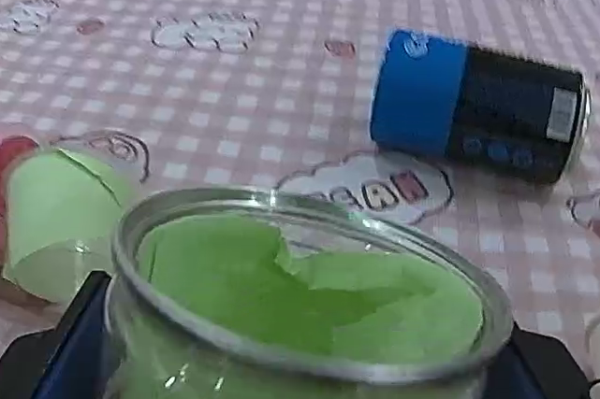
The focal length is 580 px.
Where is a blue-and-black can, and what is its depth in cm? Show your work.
Pixel: (450, 100)
Endpoints: (468, 162), (494, 51)
Size in pixels = sqrt((494 - 468)^2 + (162 - 51)^2) = 114 px
Physical size: about 6.0 cm
Depth = focal length * physical size / size in pixels = 580 * 6.0 / 114 = 30.5 cm
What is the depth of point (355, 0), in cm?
49.3
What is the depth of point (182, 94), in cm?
37.0
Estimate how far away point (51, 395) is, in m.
0.078
